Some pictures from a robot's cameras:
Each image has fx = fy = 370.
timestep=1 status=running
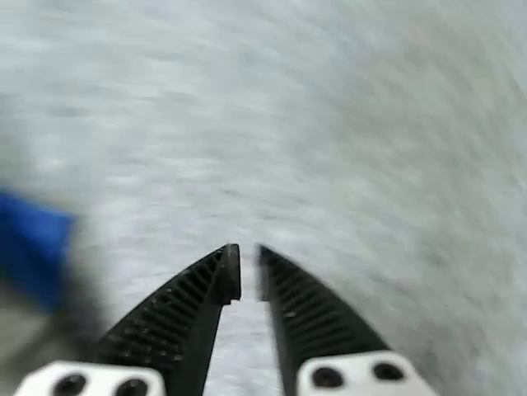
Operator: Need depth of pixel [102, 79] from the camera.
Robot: It's about 19.5 cm away.
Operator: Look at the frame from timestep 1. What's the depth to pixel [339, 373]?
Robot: The camera is 7.4 cm from pixel [339, 373].
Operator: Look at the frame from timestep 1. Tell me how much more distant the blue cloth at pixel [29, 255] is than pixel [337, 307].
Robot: 11.1 cm farther.
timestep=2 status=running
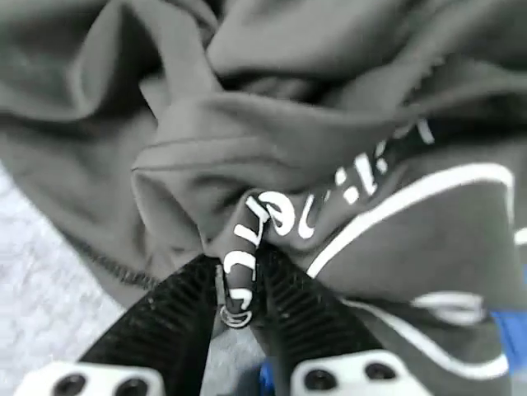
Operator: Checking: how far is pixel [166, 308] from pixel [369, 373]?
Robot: ~5.1 cm
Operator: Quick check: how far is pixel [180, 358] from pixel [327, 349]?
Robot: Best guess: 3.3 cm.
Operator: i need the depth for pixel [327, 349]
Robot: Somewhere near 8.3 cm.
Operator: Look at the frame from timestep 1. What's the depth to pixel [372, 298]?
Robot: Close to 20.8 cm.
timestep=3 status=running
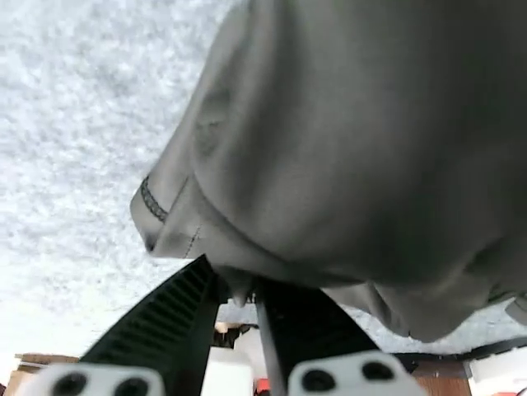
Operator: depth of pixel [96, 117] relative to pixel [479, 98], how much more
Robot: 2.3 cm farther.
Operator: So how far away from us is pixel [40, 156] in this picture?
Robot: 13.2 cm, roughly.
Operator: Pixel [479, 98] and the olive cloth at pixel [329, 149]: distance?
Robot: The distance is about 3.9 cm.
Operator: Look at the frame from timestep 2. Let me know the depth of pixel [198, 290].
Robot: Close to 10.4 cm.
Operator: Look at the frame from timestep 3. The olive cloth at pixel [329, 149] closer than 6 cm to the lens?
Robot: no
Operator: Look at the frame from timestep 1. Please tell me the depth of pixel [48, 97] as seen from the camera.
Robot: That's 19.7 cm.
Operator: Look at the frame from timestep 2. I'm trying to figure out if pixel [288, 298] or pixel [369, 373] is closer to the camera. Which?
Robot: I'd say pixel [369, 373].
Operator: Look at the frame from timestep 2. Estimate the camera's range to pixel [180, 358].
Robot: Somewhere near 8.3 cm.
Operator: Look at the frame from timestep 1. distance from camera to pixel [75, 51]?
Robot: Pixel [75, 51] sits about 19.3 cm away.
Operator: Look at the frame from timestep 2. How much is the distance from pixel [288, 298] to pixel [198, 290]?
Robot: About 2.5 cm.
